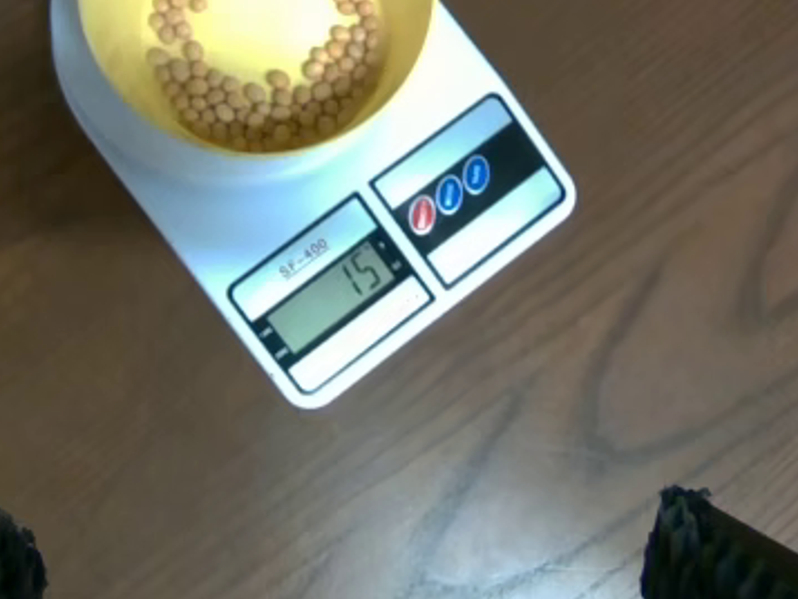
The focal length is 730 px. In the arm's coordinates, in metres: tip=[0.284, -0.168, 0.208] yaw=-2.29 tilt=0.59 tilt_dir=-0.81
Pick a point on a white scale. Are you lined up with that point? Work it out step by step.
White scale: at (340, 242)
Going straight down, the gripper lands at: (310, 436)
Offset right in the image ≈ 0.011 m
Offset up in the image ≈ 0.079 m
Image right, in the arm's axes = (cos(yaw), sin(yaw)) = (cos(-2.29), sin(-2.29)) = (-0.659, -0.752)
Image up, in the arm's axes = (-sin(yaw), cos(yaw)) = (0.752, -0.659)
Move = offset right × image right + offset up × image up = 0.011 × (-0.659, -0.752) + 0.079 × (0.752, -0.659) = (0.052, -0.060) m
New position = tip + move = (0.284, -0.168) + (0.052, -0.060) = (0.336, -0.228) m
Length of the move = √(0.052² + (-0.060)²) = 0.079 m
Lined up (within 0.02 m)? 0.079 ≥ 0.02, so no
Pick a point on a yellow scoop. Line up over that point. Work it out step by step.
Yellow scoop: at (271, 14)
Going straight down, the gripper lands at: (310, 436)
Offset right in the image ≈ -0.018 m
Offset up in the image ≈ 0.165 m
Image right, in the arm's axes = (cos(yaw), sin(yaw)) = (cos(-2.29), sin(-2.29)) = (-0.659, -0.752)
Image up, in the arm's axes = (-sin(yaw), cos(yaw)) = (0.752, -0.659)
Move = offset right × image right + offset up × image up = -0.018 × (-0.659, -0.752) + 0.165 × (0.752, -0.659) = (0.136, -0.095) m
New position = tip + move = (0.284, -0.168) + (0.136, -0.095) = (0.420, -0.263) m
Length of the move = √(0.136² + (-0.095)²) = 0.166 m
Lined up already (within 0.02 m)? 0.166 ≥ 0.02, so no
